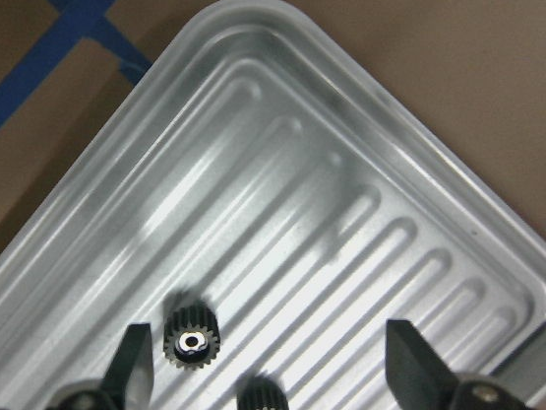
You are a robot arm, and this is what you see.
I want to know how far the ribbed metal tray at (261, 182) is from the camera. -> Approx. 16.9 cm
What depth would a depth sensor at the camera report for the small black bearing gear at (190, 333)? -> Approx. 17.3 cm
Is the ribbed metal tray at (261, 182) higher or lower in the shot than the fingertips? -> Higher
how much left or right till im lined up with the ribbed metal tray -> 0.2 cm left
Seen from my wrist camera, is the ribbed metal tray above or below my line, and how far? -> 5.4 cm up
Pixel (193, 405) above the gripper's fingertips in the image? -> No
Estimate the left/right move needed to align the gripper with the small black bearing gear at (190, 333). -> 2.9 cm left
